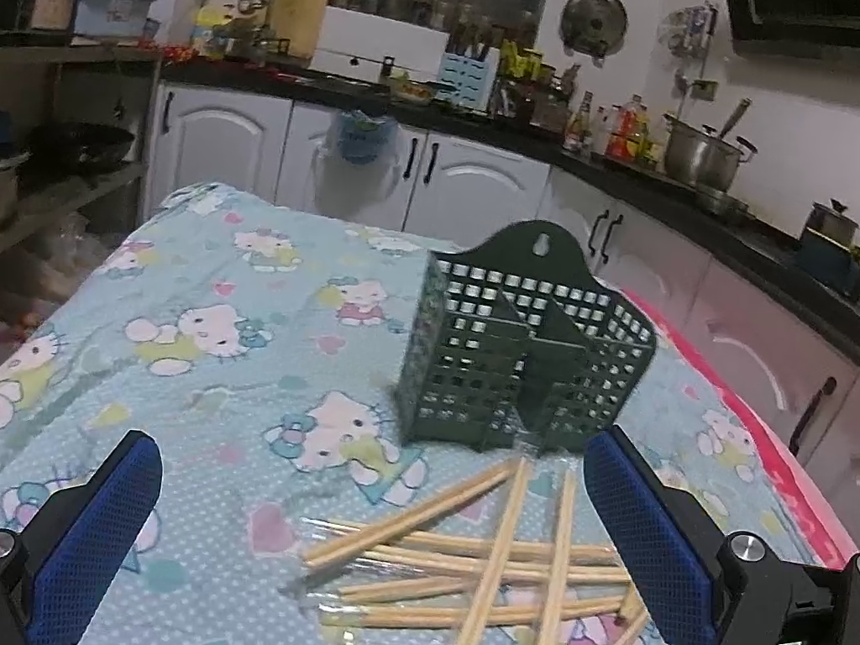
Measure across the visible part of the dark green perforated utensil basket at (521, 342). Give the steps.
True span ≈ 16.5 cm
Edges: (517, 434), (544, 222)
Apparent span = √((544 - 517)² + (434 - 222)²) = 214 px
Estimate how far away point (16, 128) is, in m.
1.211
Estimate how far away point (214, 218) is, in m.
0.686
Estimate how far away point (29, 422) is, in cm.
27.6
